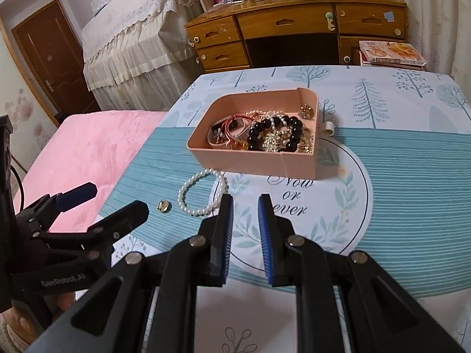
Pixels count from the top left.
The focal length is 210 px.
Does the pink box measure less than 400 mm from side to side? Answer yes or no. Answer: yes
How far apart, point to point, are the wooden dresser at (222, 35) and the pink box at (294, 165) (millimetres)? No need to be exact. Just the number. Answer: 1038
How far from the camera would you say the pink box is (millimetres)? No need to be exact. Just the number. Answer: 235
